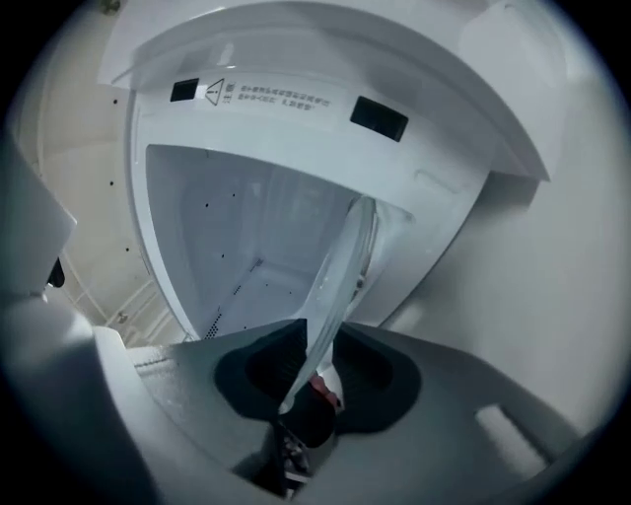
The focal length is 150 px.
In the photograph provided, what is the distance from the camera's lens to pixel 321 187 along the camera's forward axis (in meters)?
0.288

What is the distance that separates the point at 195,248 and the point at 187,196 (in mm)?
57

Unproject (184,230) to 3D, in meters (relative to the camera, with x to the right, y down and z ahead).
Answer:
(-0.128, -0.017, 0.113)

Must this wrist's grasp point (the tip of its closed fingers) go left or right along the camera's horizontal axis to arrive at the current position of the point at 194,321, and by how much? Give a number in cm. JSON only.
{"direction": "left", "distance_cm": 15.5}

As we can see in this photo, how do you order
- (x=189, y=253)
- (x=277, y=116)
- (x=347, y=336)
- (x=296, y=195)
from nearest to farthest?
(x=277, y=116) < (x=347, y=336) < (x=189, y=253) < (x=296, y=195)

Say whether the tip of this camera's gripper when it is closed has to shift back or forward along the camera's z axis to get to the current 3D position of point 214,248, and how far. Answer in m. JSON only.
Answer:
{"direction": "forward", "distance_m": 0.074}

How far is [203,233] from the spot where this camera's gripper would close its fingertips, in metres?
0.152

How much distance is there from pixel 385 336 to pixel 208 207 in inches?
8.09

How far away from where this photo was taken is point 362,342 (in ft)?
0.216

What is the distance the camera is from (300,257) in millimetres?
377

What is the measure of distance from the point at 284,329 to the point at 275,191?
278 mm

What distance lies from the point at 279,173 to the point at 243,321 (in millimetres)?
296

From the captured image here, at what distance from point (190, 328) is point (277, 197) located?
278mm

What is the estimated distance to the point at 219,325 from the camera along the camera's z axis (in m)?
0.206

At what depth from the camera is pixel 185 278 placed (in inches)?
4.89

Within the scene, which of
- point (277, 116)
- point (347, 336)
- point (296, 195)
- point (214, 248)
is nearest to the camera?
point (277, 116)

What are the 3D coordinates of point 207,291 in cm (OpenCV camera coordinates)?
(-15.6, 6.0, 17.5)

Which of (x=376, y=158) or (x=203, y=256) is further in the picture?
(x=203, y=256)

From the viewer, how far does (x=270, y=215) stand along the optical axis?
32.0 cm

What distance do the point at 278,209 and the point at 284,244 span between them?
0.088 metres

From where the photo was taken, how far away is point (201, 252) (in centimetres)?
15.1

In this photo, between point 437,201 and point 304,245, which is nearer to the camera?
point 437,201

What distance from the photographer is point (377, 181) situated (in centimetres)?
5.6

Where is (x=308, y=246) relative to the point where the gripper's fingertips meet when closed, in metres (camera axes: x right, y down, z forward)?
(-0.019, -0.059, 0.251)

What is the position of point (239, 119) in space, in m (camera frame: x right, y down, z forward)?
(-0.034, -0.055, 0.047)

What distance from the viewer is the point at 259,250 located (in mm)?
369

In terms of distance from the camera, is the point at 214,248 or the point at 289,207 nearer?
the point at 214,248
